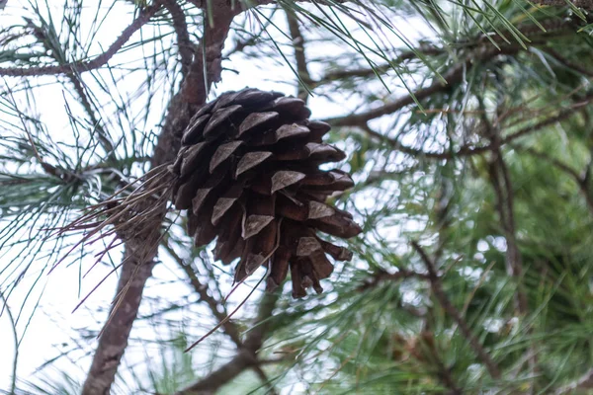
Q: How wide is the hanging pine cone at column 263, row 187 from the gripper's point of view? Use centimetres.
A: I'd put it at 7.4 cm.
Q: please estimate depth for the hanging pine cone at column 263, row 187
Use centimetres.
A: Looks like 42.9 cm.
